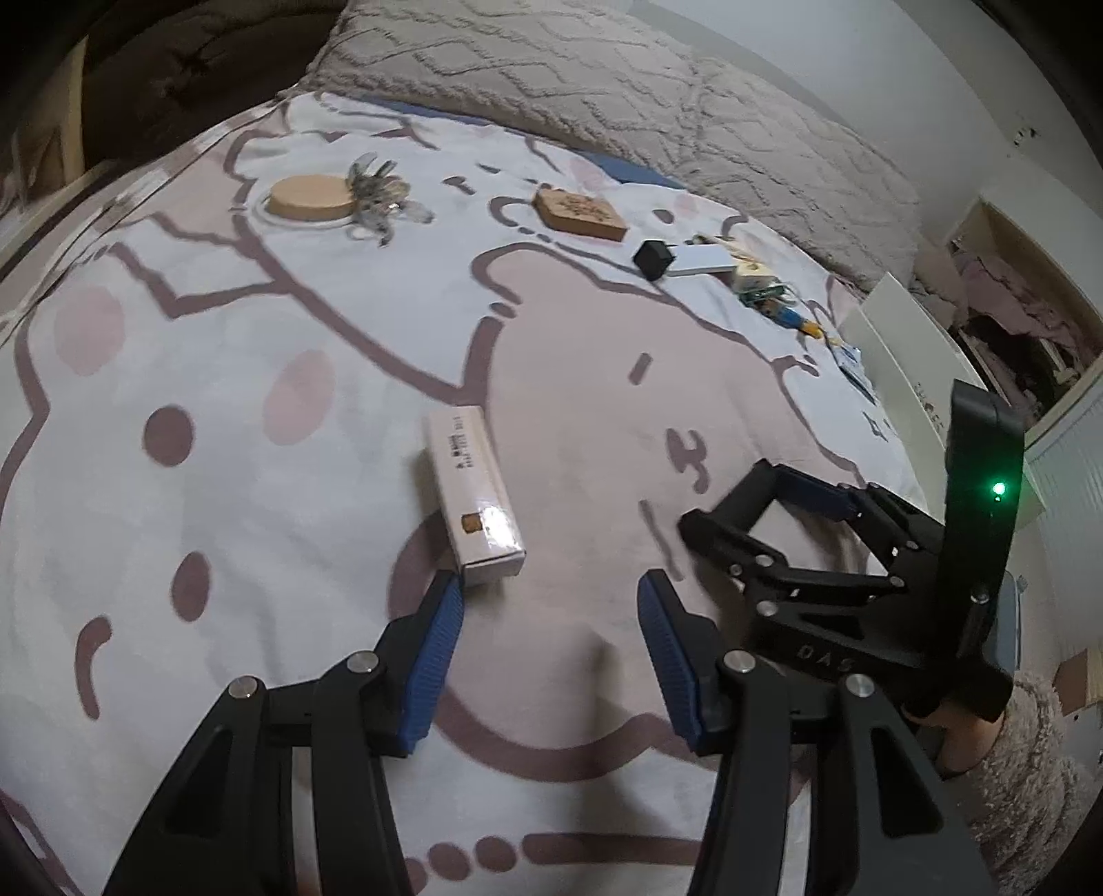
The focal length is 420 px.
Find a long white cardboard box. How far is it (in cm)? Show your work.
Position in the image: (476, 497)
Opposite edges: (439, 502), (503, 482)
Span in pixels = √((503 - 439)² + (502 - 482)²) = 67 px
Physical span ≈ 2.0 cm
Distance from the camera = focal length × physical span / span in pixels = 420 × 2.0 / 67 = 12.5 cm
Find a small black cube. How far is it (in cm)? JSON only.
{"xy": [653, 259], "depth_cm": 29.9}
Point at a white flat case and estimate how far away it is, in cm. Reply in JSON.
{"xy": [700, 262], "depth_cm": 32.9}
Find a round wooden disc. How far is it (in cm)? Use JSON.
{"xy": [309, 197], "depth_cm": 20.0}
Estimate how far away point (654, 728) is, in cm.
12.0
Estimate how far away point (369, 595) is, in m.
0.116
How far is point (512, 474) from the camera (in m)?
0.159
